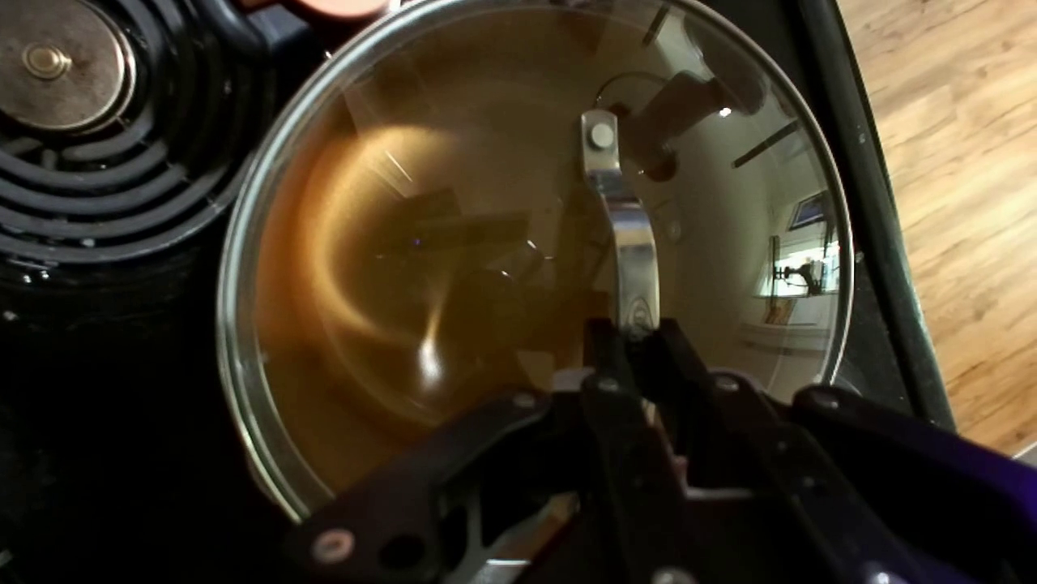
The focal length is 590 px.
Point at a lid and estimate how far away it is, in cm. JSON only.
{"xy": [451, 189], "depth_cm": 22.5}
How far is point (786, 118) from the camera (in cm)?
21.4
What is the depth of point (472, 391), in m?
0.231
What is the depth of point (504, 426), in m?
0.111
